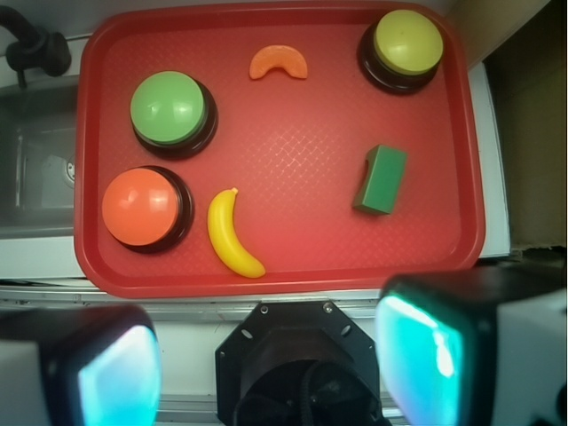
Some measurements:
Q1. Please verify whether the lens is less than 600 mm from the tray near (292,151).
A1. Yep.

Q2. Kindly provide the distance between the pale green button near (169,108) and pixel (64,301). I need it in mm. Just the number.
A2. 228

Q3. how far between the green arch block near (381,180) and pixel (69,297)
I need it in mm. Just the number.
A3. 338

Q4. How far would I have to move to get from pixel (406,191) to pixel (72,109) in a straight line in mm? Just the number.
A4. 369

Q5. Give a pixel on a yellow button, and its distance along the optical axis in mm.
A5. (406,43), 278 mm

